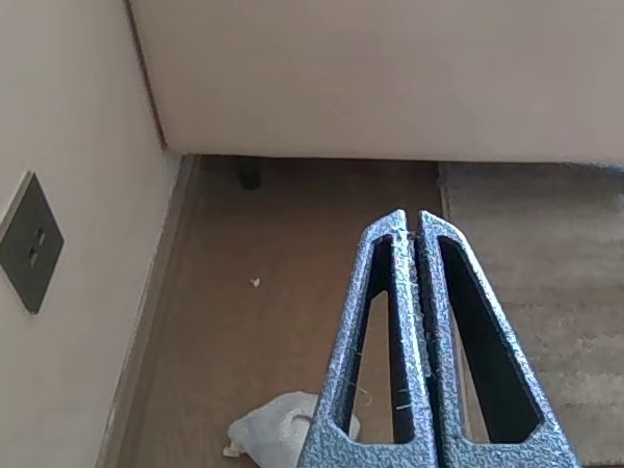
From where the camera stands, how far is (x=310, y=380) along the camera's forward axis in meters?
0.879

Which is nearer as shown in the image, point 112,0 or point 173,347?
point 112,0

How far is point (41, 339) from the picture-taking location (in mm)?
585

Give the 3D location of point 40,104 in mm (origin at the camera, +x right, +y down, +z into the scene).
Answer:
(-225, -106, 582)

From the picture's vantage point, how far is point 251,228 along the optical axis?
106.3 cm

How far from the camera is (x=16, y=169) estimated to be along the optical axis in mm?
540

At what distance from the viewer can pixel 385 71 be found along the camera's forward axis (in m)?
0.845

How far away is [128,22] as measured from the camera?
0.816 meters

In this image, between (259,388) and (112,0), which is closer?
(112,0)

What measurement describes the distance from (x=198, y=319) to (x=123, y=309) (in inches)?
6.29

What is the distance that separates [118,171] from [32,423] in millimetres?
305

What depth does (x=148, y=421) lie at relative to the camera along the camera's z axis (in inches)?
33.16

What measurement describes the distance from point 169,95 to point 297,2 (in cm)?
21.4

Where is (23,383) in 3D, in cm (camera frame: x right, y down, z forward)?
(-23.3, 12.1, 55.5)

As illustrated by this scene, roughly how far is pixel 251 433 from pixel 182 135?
410 millimetres

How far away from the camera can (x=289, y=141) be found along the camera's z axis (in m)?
0.937

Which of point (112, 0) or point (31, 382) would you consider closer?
point (31, 382)

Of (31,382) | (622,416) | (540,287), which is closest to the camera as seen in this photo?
(31,382)

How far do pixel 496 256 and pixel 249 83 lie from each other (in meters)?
0.436

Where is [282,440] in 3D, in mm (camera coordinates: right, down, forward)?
(-34, 232, 752)

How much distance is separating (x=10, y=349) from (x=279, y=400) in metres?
0.339

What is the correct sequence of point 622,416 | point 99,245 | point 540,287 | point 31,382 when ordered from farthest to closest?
point 540,287
point 622,416
point 99,245
point 31,382

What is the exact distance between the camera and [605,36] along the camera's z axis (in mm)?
795
